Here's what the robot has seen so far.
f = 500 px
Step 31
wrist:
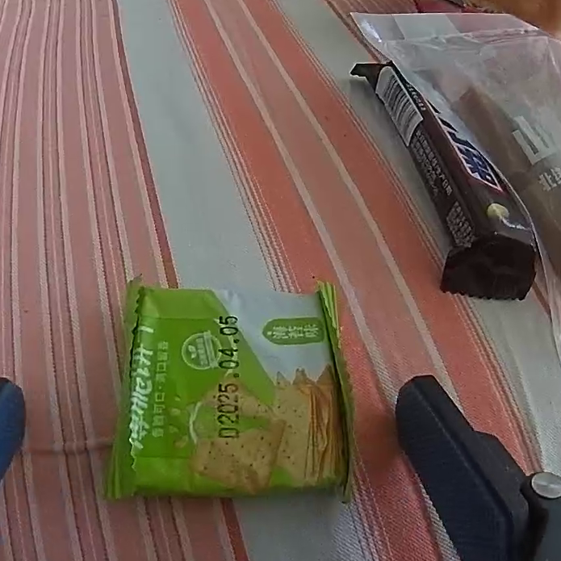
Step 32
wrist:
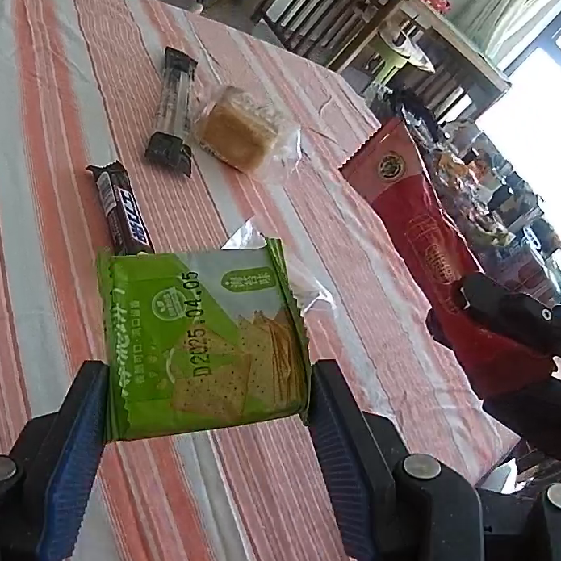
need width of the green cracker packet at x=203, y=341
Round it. 5 centimetres
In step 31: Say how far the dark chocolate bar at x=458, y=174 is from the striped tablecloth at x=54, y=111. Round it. 15 centimetres
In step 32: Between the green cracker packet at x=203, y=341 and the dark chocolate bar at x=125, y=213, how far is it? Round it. 23 centimetres
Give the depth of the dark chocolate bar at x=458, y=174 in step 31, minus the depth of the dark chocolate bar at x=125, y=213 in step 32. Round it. -20 centimetres
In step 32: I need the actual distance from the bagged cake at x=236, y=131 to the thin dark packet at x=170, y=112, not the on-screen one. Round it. 6 centimetres
